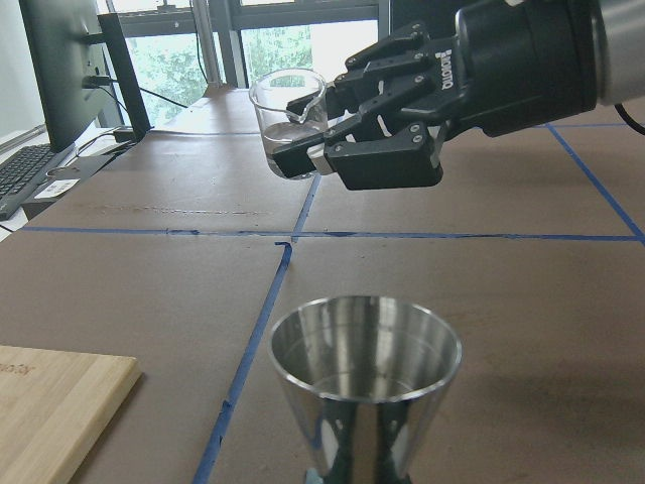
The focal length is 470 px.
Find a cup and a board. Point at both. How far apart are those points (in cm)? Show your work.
Cup: at (283, 126), depth ≈ 27.8 cm
Board: at (61, 397), depth ≈ 36.1 cm
Offset in the image plane ≈ 25.9 cm
Depth offset = 36.1 - 27.8 = 8.3 cm
Straight-line distance = sqrt(offset in the image plane^2 + depth offset^2) = sqrt(25.9^2 + 8.3^2) = 27.2 cm
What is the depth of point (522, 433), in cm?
32.8
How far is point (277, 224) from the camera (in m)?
0.62
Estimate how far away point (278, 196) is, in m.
0.69
